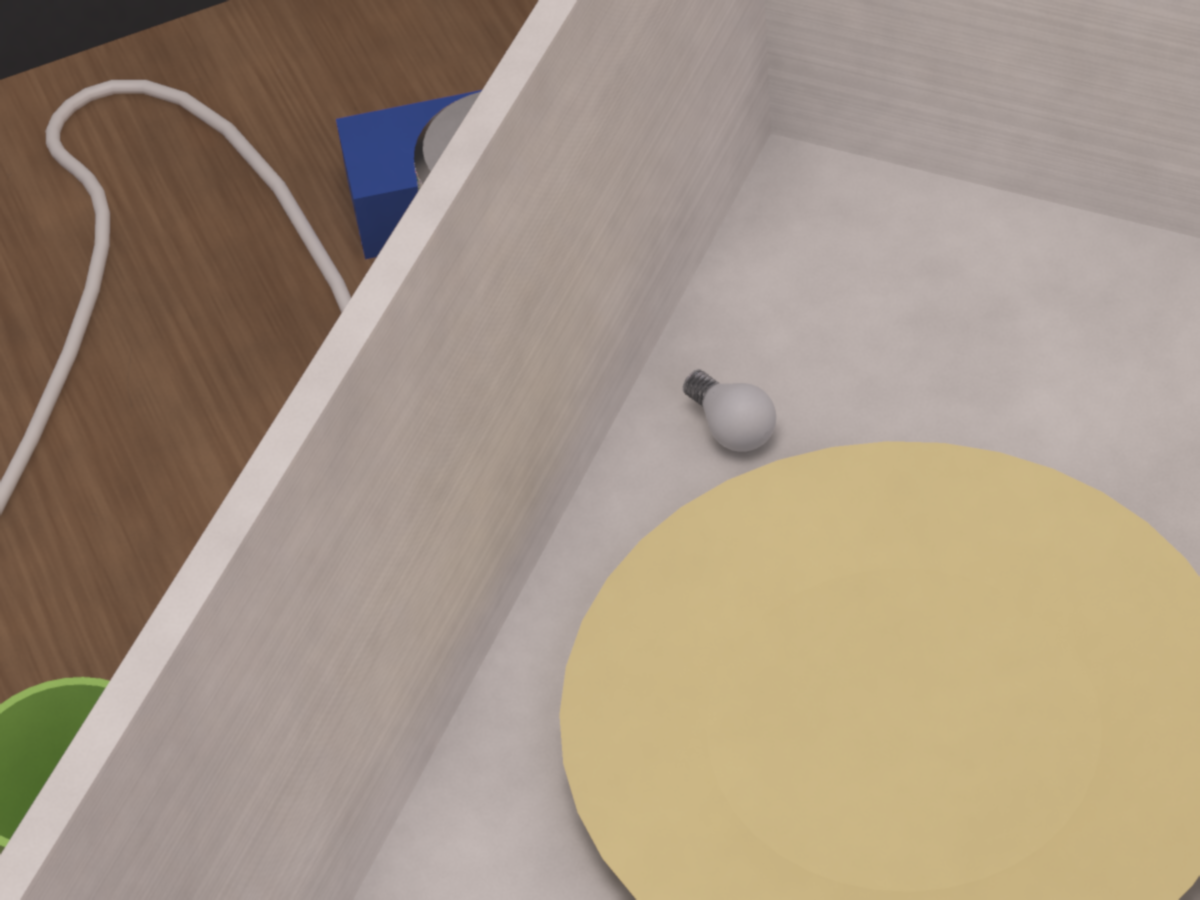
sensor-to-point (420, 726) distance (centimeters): 115.0
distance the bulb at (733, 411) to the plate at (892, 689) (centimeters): 13.3
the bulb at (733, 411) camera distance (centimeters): 123.3
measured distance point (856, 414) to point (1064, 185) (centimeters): 14.2
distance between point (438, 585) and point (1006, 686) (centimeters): 21.2
